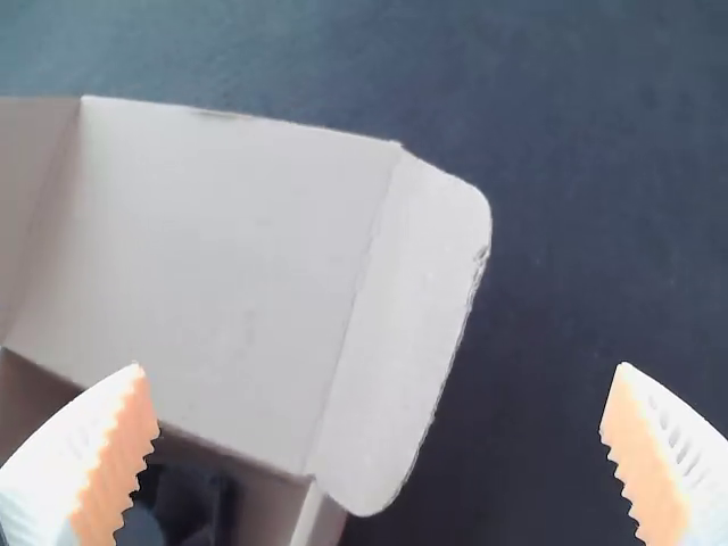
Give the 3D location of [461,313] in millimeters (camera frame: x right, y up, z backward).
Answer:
(20, -6, -140)

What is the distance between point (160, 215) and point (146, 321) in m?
0.04

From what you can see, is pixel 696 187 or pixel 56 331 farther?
pixel 696 187

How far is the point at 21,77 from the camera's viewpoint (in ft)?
1.52

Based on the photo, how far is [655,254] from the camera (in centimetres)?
34.0

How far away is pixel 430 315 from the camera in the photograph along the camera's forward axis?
0.16 metres

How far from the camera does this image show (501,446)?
0.30m

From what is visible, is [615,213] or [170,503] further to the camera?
[615,213]

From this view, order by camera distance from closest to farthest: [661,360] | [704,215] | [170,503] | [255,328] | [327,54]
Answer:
1. [255,328]
2. [170,503]
3. [661,360]
4. [704,215]
5. [327,54]

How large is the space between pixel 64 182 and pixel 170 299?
8.5 cm

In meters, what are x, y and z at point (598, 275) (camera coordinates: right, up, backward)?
(0.129, 0.006, -0.338)

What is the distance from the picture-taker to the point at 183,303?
0.24 metres

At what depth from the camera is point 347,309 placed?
8.84 inches

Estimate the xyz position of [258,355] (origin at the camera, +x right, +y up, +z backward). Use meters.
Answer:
(-0.042, -0.025, -0.228)

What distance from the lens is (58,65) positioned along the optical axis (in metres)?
0.46

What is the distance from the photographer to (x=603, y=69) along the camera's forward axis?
0.40 m

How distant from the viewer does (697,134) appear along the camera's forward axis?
0.37m

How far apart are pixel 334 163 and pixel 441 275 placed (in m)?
0.10

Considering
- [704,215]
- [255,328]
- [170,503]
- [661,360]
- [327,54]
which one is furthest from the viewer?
[327,54]

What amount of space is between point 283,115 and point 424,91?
0.10 m

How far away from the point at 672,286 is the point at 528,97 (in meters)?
0.16

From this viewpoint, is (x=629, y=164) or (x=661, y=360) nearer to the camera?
(x=661, y=360)

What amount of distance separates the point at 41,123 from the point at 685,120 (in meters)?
0.40
